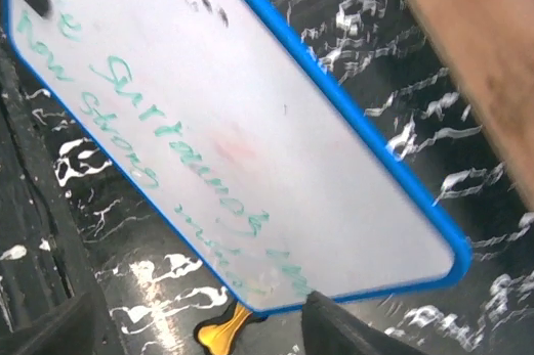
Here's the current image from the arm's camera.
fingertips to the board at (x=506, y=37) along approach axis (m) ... 0.307
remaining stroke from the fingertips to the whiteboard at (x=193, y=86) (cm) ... 13.2
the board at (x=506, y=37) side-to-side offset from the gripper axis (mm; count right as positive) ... 281
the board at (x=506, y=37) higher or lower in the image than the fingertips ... higher
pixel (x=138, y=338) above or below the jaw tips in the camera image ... below
